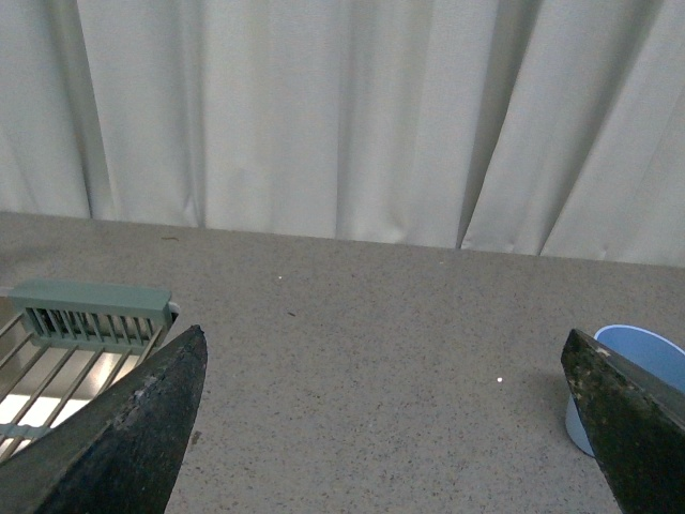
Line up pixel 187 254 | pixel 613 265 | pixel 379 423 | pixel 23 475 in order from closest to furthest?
pixel 23 475, pixel 379 423, pixel 187 254, pixel 613 265

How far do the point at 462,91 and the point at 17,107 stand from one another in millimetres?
591

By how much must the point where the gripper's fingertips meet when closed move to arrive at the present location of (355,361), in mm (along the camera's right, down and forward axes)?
(6, 82, 355)

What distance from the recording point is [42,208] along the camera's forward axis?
2.194 ft

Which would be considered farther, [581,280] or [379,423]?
[581,280]

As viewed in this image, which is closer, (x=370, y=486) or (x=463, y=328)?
(x=370, y=486)

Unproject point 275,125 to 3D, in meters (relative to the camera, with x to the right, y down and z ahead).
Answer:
(-0.087, -0.183, 0.564)

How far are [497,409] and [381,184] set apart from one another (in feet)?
1.09

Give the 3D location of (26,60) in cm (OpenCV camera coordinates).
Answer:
(-40.2, -26.0, 54.0)

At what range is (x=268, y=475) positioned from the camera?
13.66 inches

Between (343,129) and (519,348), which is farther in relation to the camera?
(343,129)

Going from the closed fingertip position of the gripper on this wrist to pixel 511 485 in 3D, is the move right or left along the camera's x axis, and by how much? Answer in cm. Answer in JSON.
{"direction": "right", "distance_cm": 13.3}

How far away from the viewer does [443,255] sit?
0.64 metres

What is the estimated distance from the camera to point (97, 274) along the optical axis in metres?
0.56

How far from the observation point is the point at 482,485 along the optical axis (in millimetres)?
353

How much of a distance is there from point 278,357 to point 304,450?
0.368 feet

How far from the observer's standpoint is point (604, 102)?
0.53m

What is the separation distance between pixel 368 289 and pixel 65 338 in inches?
14.52

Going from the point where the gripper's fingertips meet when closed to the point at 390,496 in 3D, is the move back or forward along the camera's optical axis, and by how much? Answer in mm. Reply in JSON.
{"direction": "forward", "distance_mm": 238}

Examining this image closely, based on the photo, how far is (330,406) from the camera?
0.41 meters

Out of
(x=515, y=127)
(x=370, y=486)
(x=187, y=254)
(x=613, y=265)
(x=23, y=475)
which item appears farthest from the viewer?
(x=613, y=265)

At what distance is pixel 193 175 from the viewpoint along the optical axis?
0.63m

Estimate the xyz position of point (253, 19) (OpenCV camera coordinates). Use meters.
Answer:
(-0.104, -0.287, 0.499)

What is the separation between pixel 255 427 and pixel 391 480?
0.13 m

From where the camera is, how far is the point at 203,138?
588mm

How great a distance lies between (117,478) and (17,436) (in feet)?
1.43

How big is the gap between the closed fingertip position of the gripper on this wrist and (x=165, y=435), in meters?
0.05
